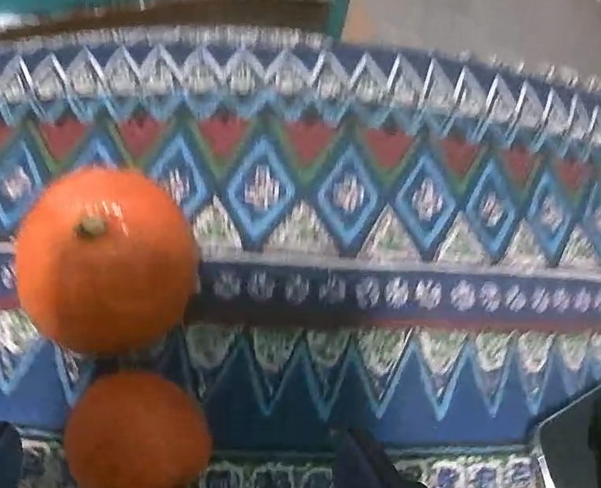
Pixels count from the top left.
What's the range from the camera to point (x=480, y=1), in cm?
~96.6 centimeters
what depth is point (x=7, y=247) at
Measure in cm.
~17.5 centimeters
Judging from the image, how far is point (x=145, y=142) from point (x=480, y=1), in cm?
~104.8 centimeters
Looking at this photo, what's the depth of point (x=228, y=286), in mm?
~188 millimeters
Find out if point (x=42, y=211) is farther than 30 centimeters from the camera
No
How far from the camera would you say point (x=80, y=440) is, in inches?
~4.8 inches
